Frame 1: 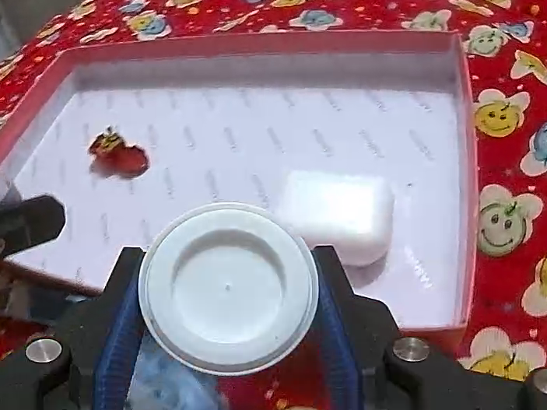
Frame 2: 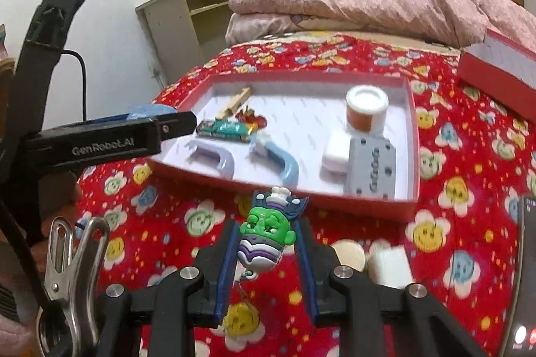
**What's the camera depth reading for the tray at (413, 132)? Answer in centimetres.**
20.7

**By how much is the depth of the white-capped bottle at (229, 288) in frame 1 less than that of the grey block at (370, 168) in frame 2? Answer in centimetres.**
8.9

